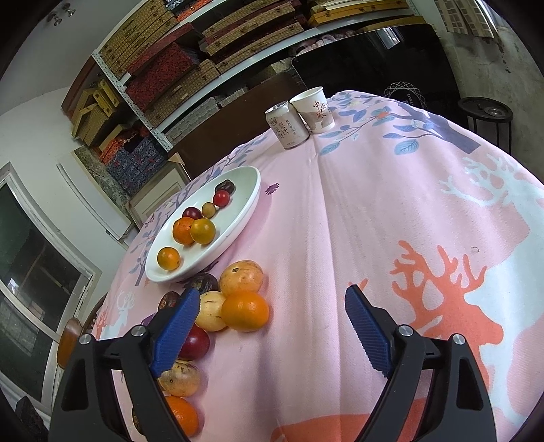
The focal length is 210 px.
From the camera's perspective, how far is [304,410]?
0.097 metres

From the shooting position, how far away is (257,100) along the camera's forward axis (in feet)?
3.177

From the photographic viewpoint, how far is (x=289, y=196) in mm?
278

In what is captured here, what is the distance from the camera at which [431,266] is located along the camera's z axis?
0.114 metres

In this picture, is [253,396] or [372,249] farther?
[372,249]

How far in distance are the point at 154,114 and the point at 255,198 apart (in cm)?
120.7

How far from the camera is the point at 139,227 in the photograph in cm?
137.6

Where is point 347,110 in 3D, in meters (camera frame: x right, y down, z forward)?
(0.156, -0.255, 0.366)

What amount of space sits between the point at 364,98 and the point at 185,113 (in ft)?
3.666

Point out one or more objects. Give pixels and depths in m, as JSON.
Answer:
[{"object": "white oval plate", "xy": [248, 203], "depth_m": 0.250}, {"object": "orange", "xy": [245, 311], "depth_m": 0.153}]

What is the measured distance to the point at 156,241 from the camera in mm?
372

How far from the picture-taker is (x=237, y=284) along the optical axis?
17.9 centimetres

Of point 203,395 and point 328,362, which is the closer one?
point 328,362

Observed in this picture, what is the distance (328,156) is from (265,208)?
12.1 centimetres

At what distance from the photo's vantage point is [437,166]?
0.509 ft

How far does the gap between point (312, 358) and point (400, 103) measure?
1.312 ft

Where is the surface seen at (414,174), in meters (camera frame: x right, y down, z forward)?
(0.140, -0.057, 0.168)
